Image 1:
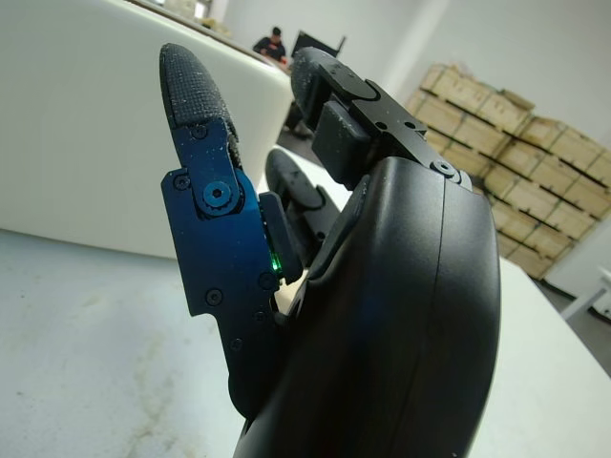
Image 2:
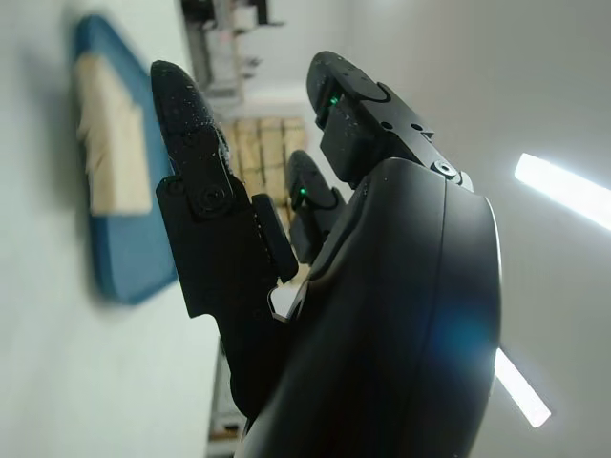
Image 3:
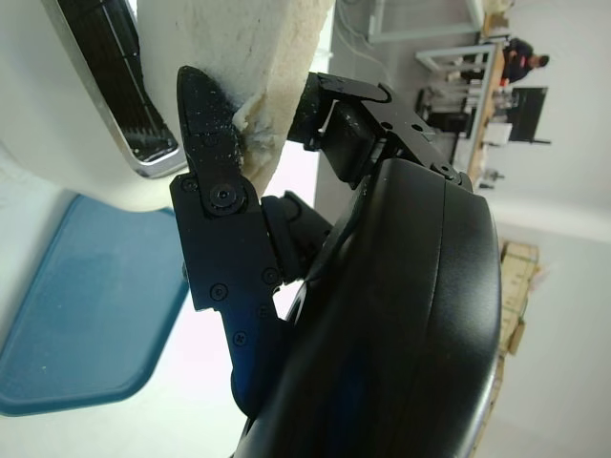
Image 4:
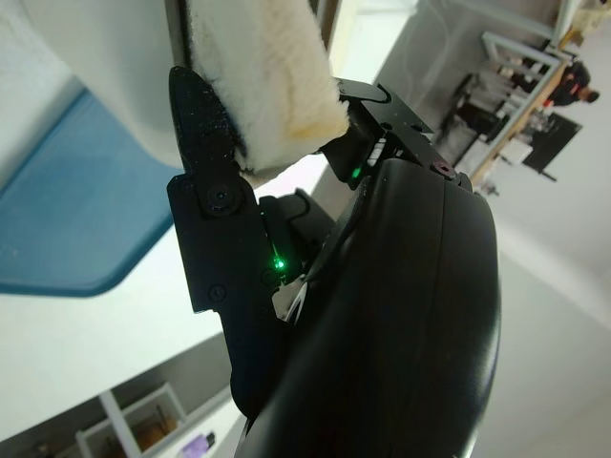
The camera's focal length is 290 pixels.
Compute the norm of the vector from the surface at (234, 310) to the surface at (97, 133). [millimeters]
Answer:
260 mm.
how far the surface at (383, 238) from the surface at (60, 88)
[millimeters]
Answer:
267 mm.
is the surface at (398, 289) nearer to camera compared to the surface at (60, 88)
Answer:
Yes.
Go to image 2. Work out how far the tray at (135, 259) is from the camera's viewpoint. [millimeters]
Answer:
260 mm.
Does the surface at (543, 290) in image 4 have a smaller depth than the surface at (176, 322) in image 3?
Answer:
No.
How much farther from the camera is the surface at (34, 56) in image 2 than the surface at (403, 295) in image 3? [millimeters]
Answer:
108 mm.
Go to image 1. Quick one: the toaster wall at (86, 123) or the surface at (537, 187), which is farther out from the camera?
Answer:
The surface at (537, 187).
